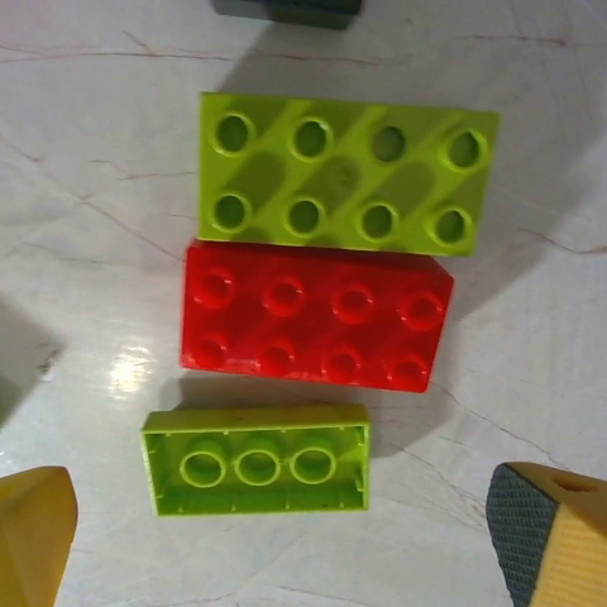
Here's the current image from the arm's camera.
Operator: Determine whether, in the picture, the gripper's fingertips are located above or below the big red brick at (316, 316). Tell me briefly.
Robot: The gripper's fingertips appear below the big red brick at (316, 316) in the picture.
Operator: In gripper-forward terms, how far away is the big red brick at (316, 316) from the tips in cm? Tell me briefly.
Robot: Roughly 3.6cm.
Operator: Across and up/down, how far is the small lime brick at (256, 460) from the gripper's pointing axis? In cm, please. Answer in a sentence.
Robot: It's 0.7cm left and 3.3cm down in the gripper's frame.
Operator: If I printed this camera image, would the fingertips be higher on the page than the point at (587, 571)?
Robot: Yes.
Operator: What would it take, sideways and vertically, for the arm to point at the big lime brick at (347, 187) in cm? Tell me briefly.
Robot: 1.4cm right and 4.8cm up in the gripper's frame.
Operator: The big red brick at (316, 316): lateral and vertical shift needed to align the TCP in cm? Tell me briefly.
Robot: About 0.8cm right and 1.8cm up.
